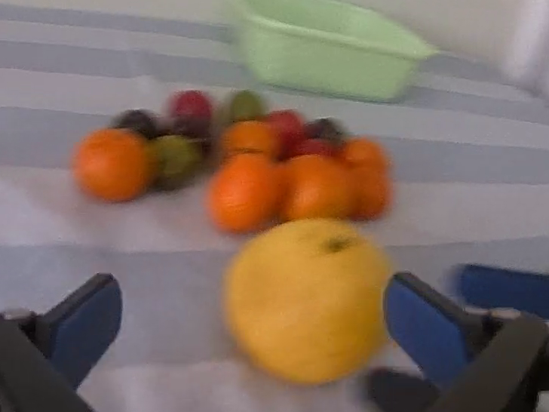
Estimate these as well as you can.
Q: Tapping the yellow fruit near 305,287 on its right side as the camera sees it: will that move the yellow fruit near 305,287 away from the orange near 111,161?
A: no
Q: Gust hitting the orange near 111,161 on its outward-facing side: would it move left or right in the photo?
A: right
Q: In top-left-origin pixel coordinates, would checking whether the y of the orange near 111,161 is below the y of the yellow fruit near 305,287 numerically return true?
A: yes
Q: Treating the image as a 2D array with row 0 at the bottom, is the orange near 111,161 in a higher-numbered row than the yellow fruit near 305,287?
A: yes
